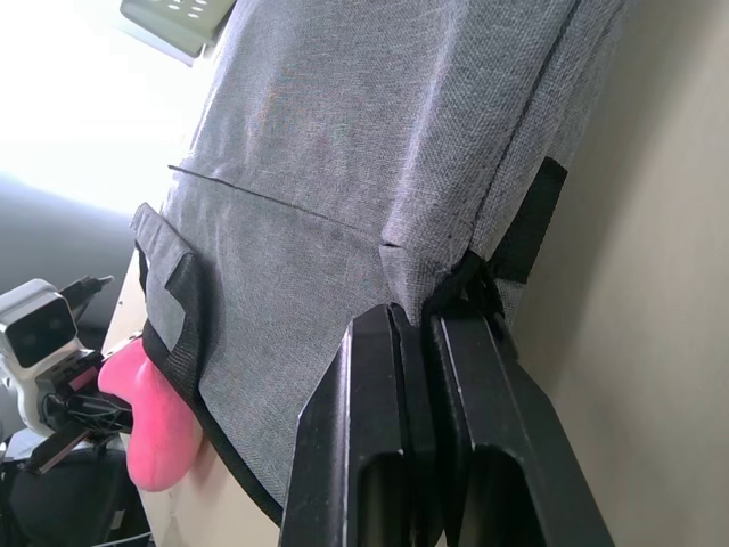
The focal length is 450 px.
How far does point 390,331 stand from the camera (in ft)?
0.24

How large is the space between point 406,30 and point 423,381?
3.95 inches

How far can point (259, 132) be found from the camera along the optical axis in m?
0.19

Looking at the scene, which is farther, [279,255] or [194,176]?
[194,176]

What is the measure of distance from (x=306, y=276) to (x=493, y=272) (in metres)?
0.06

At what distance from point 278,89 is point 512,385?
16.2 centimetres

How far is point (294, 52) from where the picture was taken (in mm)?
179

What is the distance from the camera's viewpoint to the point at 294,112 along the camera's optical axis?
16.7cm

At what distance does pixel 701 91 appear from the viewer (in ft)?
0.28

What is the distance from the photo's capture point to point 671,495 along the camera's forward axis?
0.260 feet

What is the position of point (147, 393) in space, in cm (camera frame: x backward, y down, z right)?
(-24.8, 6.8, -12.0)

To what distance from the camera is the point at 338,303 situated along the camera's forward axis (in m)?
0.12

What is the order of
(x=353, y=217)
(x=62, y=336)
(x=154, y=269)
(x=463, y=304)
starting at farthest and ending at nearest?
(x=62, y=336) → (x=154, y=269) → (x=353, y=217) → (x=463, y=304)

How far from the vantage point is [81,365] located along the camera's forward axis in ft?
1.13

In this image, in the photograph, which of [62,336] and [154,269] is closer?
[154,269]

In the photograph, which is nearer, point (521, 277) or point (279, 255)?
point (521, 277)

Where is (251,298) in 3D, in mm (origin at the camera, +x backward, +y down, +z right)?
(-164, 10, -41)

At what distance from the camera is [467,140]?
0.08m

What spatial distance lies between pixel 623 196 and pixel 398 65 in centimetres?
6.8

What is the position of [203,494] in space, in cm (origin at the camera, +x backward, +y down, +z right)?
(-26.6, 13.3, -9.5)

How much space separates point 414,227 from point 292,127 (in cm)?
10.3

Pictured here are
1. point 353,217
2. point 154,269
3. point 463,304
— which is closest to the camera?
point 463,304

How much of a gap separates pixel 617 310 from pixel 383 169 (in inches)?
2.52
